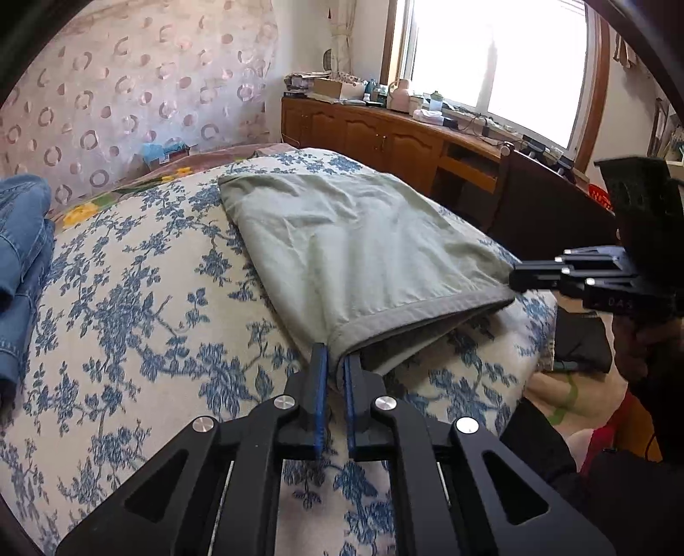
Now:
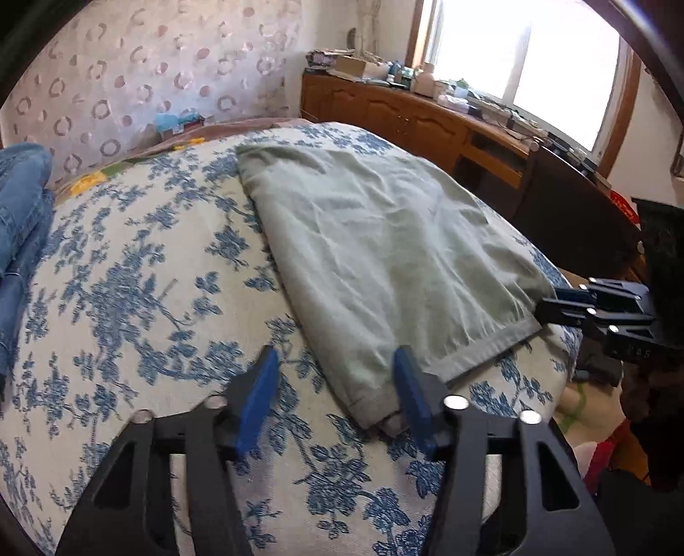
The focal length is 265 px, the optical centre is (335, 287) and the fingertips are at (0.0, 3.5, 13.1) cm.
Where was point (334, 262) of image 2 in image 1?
[305, 271]
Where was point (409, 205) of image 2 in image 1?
[372, 217]
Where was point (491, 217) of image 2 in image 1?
[453, 221]
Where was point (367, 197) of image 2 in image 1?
[335, 213]
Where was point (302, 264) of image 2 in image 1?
[277, 273]
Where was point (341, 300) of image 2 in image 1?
[312, 301]
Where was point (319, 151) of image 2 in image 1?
[293, 176]
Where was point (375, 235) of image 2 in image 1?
[341, 244]
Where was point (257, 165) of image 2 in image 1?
[237, 193]
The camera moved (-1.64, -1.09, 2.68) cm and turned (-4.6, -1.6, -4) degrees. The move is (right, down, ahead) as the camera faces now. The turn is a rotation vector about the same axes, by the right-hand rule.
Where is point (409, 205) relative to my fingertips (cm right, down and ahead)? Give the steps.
Same point in image 1: (372, 217)
Lens distortion: too large to triangulate
Depth ~ 21.2 cm
Right of the camera ~ 6.4 cm
Down from the camera ~ -7.0 cm
From the fingertips = (right, down, depth) - fingertips = (6.4, -7.0, 21.2) - (0.0, 3.5, 13.1) = (6.4, -10.5, 8.1) cm
Between the fingers? no
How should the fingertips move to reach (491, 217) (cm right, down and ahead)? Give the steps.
Same point in image 1: (453, 221)
Lens distortion: too large to triangulate
Depth ~ 25.8 cm
Right of the camera ~ 18.0 cm
Down from the camera ~ -8.0 cm
From the fingertips = (right, down, depth) - fingertips = (18.0, -8.0, 25.8) - (0.0, 3.5, 13.1) = (18.0, -11.5, 12.7) cm
Between the fingers? no
